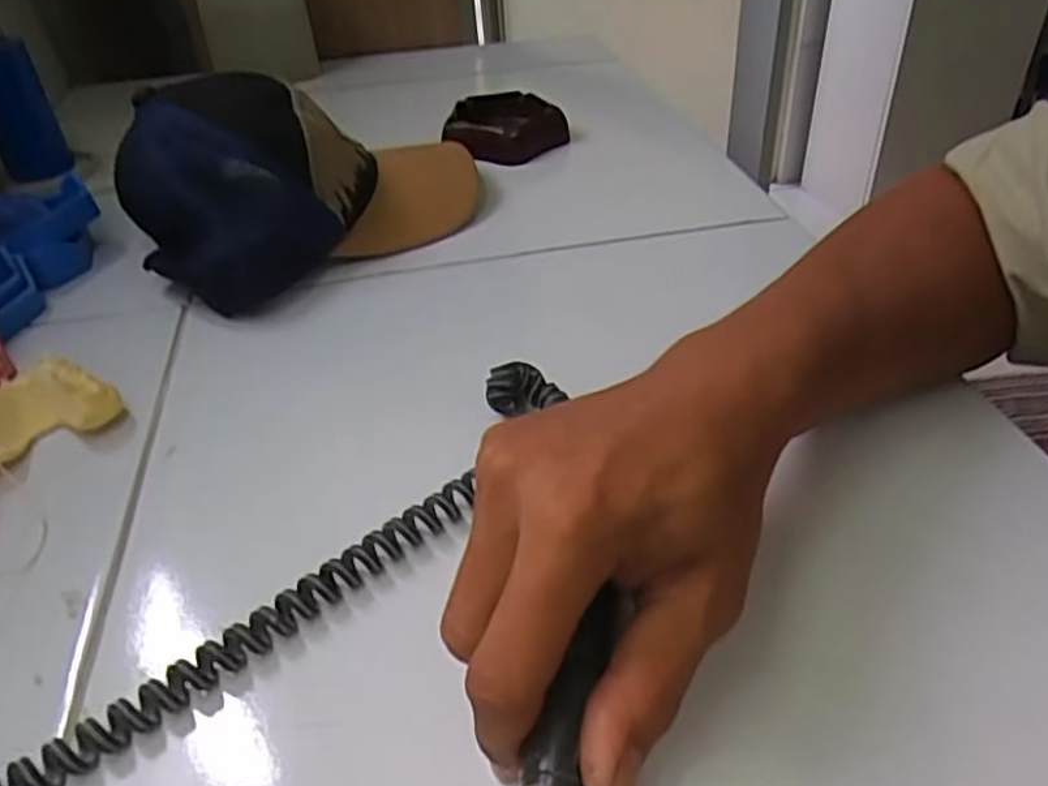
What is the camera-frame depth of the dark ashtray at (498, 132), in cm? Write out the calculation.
Opposite edges: (442, 129), (570, 129)
Physical size across the view ≈ 10.8 cm
Size in the image = 570 − 442 = 128 px
Focal length ≈ 780 px
Depth = focal length × physical size ÷ size in the image = 780 × 10.8 ÷ 128 = 65.8 cm
